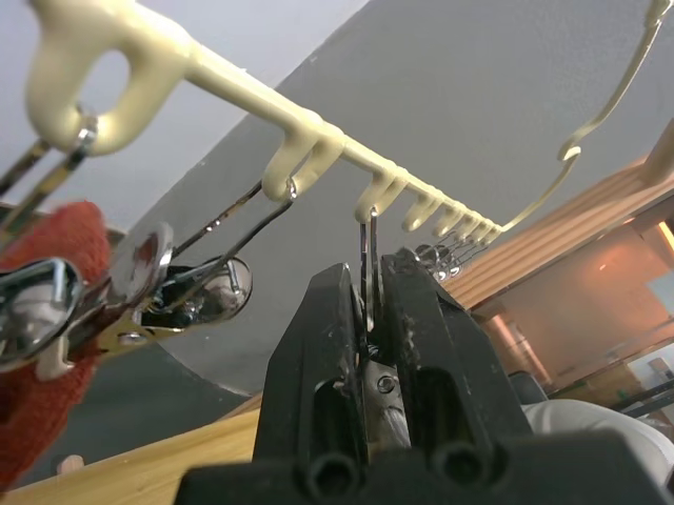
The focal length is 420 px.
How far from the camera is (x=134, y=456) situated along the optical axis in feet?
0.94

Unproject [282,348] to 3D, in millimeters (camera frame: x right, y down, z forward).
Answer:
(-10, 17, 73)

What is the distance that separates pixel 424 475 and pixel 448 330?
0.084 feet

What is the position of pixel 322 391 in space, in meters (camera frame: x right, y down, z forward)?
(-0.002, 0.022, 0.064)

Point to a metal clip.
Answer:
(369,254)

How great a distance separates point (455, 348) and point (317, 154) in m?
0.06

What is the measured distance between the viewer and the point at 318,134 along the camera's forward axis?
94 mm

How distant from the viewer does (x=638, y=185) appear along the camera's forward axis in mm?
450

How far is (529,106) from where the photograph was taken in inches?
29.12

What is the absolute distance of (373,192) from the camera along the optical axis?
0.384 ft

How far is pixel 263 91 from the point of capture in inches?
3.28

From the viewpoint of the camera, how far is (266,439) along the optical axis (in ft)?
0.21

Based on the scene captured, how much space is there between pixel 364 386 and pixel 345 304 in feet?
0.06

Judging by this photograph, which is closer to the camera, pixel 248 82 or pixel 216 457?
pixel 248 82

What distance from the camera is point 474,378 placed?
6.5cm

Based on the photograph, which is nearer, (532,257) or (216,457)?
(216,457)

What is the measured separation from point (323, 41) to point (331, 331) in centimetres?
105.0

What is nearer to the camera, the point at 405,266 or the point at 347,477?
the point at 347,477
